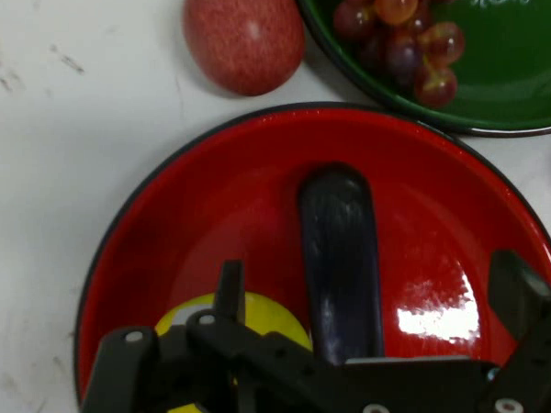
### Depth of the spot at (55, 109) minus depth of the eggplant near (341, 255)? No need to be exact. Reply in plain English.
by 46 millimetres

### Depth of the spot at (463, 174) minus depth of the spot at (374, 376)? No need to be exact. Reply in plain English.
by 157 millimetres

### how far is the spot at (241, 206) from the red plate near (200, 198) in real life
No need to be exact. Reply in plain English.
About 22 millimetres.

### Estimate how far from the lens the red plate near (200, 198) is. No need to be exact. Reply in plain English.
It's roughly 294 millimetres from the lens.

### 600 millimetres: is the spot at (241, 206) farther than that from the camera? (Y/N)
N.

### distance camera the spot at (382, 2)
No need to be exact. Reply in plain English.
It's roughly 259 millimetres from the lens.

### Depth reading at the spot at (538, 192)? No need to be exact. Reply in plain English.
Maybe 300 millimetres.

